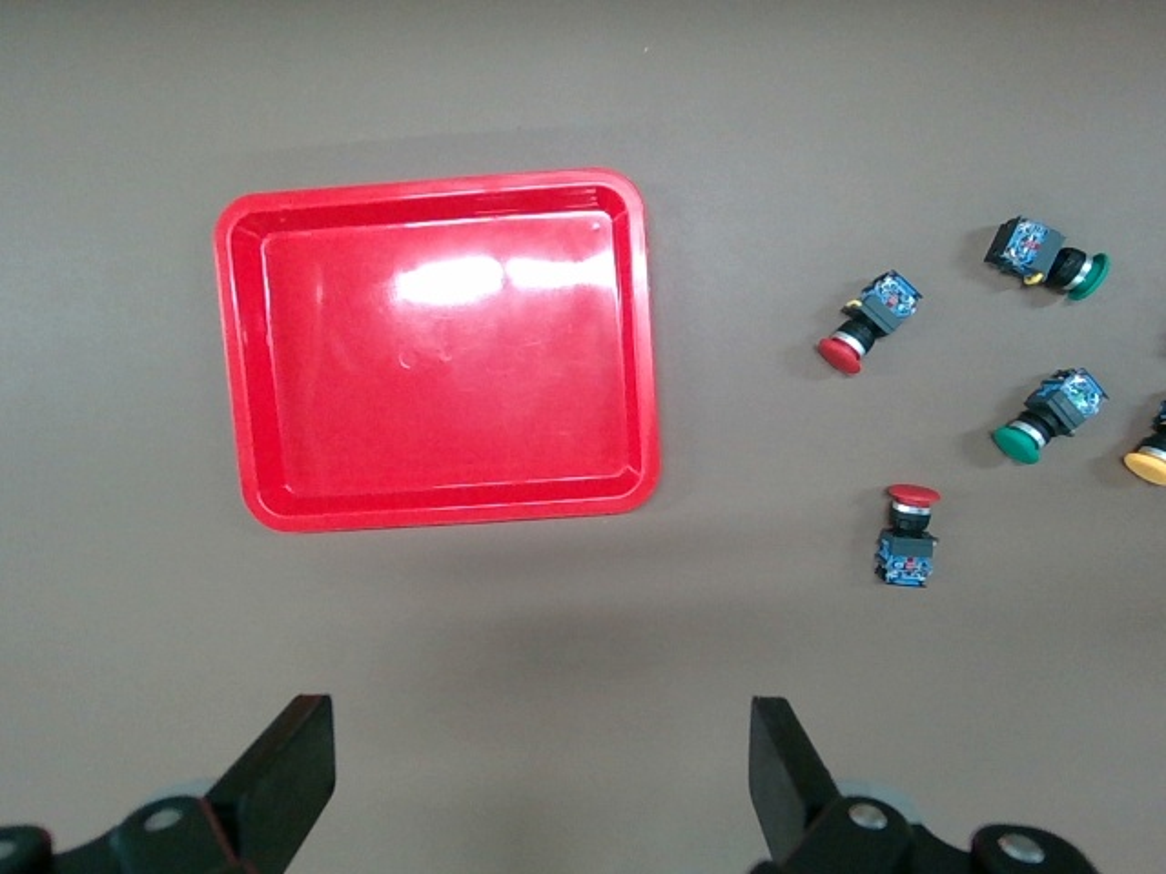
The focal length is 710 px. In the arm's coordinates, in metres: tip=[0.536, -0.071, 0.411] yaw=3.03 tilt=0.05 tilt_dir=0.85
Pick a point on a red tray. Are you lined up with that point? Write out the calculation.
Red tray: at (439, 341)
Spot straight below the gripper: (589, 457)
Error right in the picture ~ -0.118 m
Error up in the picture ~ 0.096 m
Picture right, in the arm's axes = (cos(yaw), sin(yaw)) = (cos(3.03), sin(3.03)) = (-0.994, 0.111)
Picture up, in the arm's axes = (-sin(yaw), cos(yaw)) = (-0.111, -0.994)
Move = error right * picture right + error up * picture up = -0.118 * (-0.994, 0.111) + 0.096 * (-0.111, -0.994) = (0.107, -0.109) m
Goal = tip + move = (0.536, -0.071) + (0.107, -0.109) = (0.643, -0.180) m
Length of the move = sqrt(0.107**2 + (-0.109)**2) = 0.153 m
Lined up (within 0.02 m)? 0.153 >= 0.02, so no
